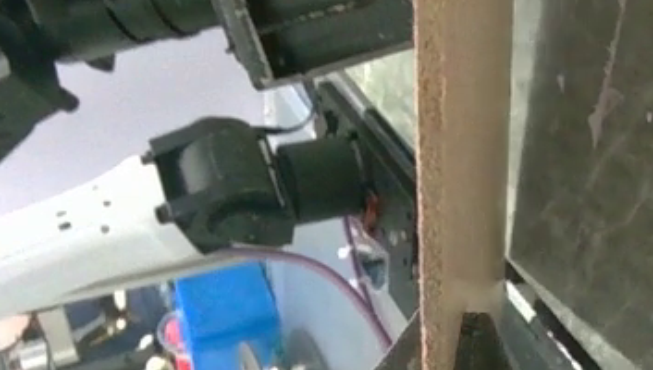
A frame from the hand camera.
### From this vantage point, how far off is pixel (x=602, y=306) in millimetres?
363 mm

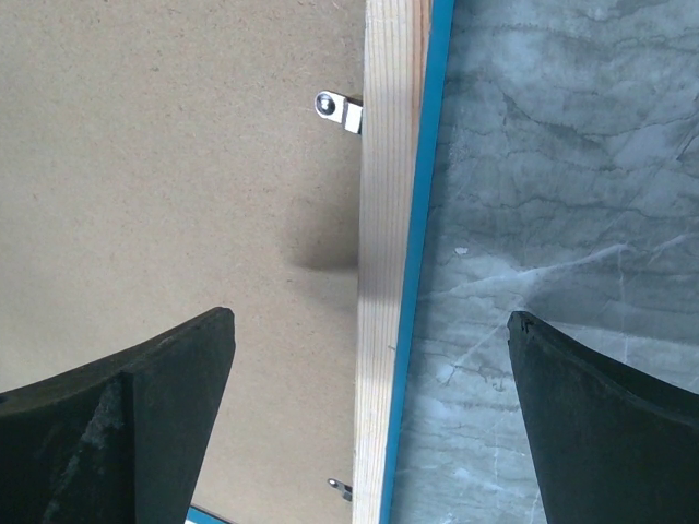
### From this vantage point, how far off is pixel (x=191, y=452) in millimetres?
122 mm

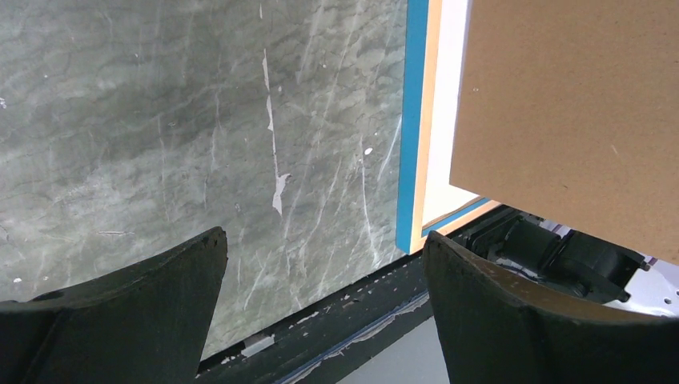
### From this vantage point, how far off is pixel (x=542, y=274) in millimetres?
443 mm

